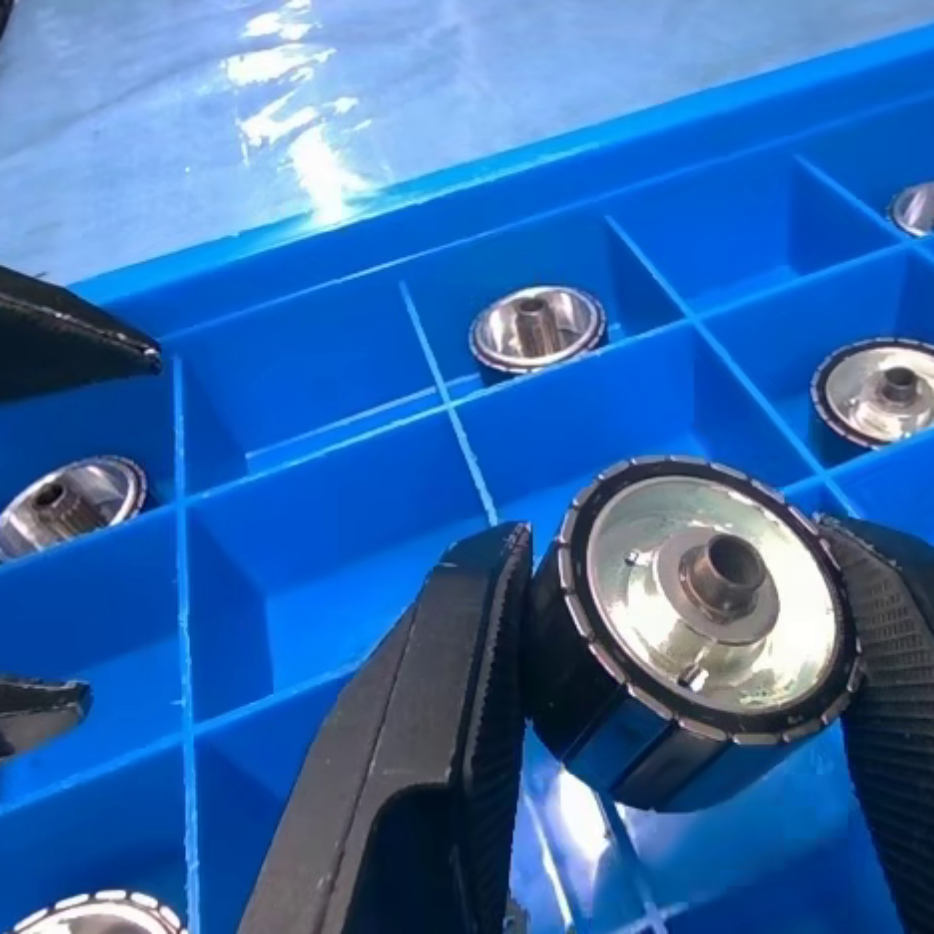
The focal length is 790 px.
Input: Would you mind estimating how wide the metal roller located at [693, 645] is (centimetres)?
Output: 3.9
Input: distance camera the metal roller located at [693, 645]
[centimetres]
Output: 7.8
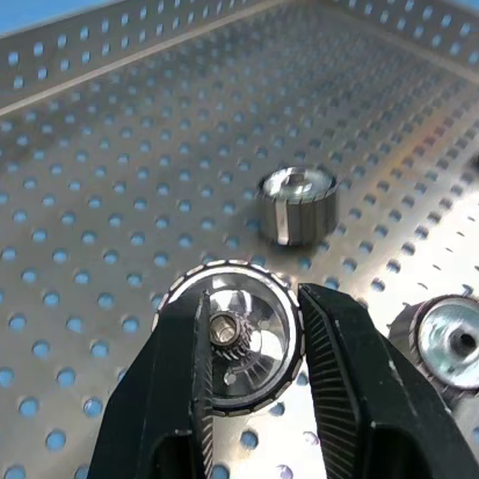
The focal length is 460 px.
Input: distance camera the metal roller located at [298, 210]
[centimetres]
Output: 21.4
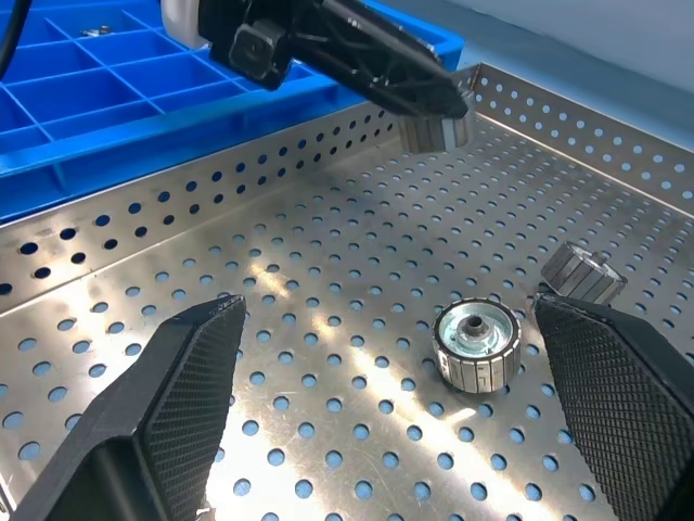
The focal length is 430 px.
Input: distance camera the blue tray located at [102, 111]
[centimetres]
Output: 25.6
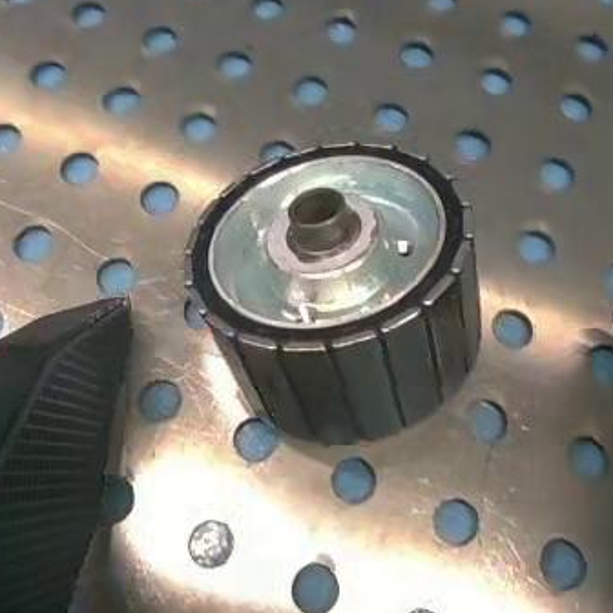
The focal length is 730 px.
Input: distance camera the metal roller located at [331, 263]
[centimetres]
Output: 9.2
